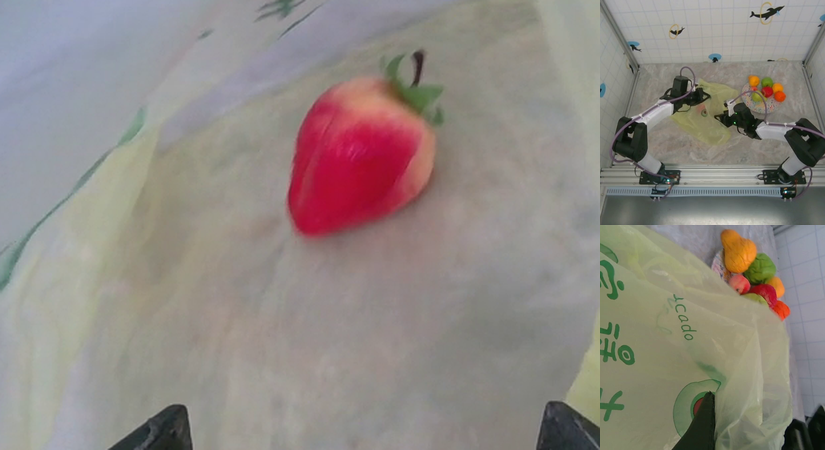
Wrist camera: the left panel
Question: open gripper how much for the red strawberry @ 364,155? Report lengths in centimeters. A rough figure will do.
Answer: 6 centimeters

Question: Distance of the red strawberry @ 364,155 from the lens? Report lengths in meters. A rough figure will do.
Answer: 0.20 meters

